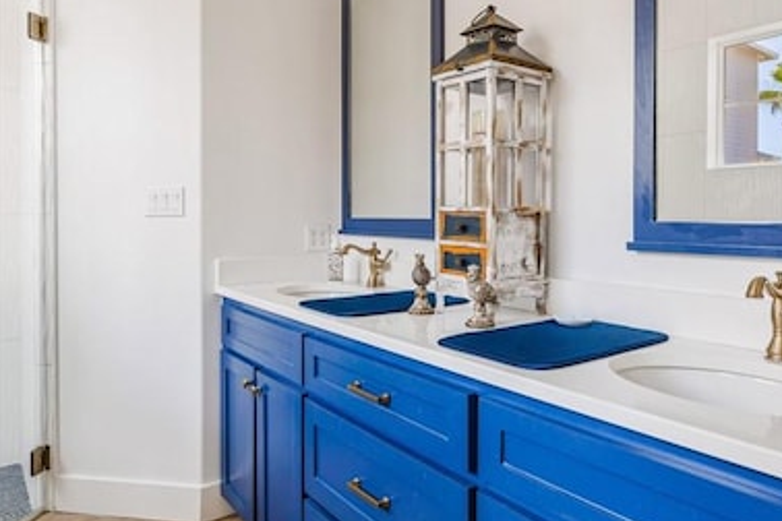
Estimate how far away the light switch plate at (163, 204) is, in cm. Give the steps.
Endpoints: (145, 202), (185, 201)
True size ≈ 15.0 cm
Apparent size = √((185 − 145)² + (202 − 201)²) = 40 px
Focal length ≈ 600 px
Distance from the camera = focal length × true size / apparent size = 600 × 15.0 / 40 = 225.0 cm
